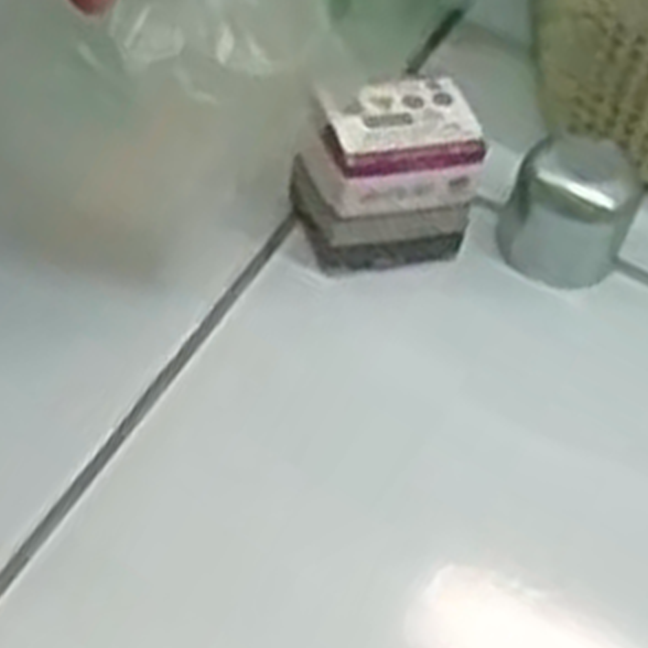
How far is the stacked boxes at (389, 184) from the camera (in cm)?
40.6
